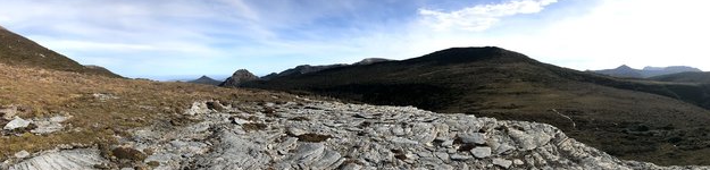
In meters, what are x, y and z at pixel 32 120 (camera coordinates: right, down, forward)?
(-15.80, 1.75, 23.18)

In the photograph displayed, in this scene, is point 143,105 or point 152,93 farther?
point 152,93

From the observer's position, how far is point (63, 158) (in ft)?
64.9

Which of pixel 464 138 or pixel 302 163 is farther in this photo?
pixel 464 138

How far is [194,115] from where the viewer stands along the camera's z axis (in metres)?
32.0

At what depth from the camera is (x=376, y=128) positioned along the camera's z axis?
1240 inches

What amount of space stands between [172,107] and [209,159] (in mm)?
11584

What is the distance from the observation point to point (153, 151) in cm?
2293

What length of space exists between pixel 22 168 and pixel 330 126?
57.9 ft

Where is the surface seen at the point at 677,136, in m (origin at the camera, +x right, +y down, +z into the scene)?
(48.00, 7.70, 73.42)

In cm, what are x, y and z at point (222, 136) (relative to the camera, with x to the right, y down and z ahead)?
(-739, 287, 2661)

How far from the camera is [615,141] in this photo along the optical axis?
71429 mm

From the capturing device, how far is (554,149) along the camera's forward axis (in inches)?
1205

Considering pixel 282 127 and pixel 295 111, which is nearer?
pixel 282 127

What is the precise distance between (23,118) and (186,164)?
8.80 m

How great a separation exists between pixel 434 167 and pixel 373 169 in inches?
136

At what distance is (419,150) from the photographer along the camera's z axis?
2771 centimetres

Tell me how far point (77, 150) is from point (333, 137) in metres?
13.2

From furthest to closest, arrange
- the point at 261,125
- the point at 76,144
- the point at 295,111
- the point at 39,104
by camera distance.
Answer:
the point at 295,111
the point at 261,125
the point at 39,104
the point at 76,144

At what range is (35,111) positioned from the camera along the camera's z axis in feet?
80.0

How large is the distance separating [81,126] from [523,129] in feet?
88.0

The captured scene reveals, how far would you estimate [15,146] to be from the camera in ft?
63.7

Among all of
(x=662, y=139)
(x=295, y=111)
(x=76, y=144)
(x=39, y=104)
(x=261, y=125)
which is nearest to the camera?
(x=76, y=144)
